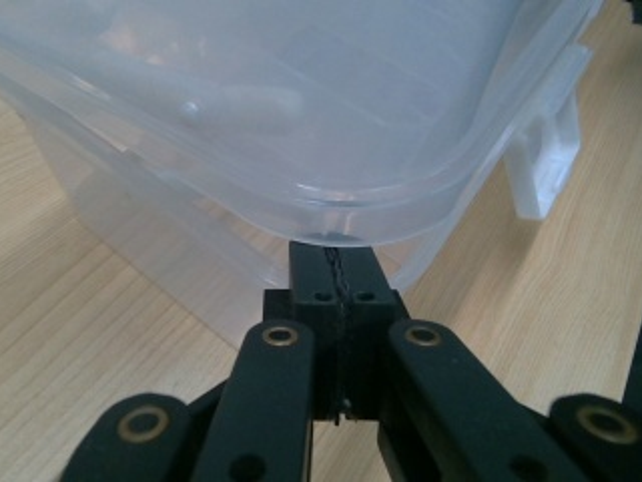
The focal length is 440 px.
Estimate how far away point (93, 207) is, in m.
0.213
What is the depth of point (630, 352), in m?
0.224
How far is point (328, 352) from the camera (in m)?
0.082
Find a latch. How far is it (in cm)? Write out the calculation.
Position in the image: (546, 165)
Edge pixels: (515, 208), (589, 49)
Span in the image = √((589 − 515)² + (208 − 49)²) = 175 px
Actual span ≈ 7.8 cm
Distance = focal length × actual span ÷ span in the image = 440 × 7.8 ÷ 175 = 19.6 cm
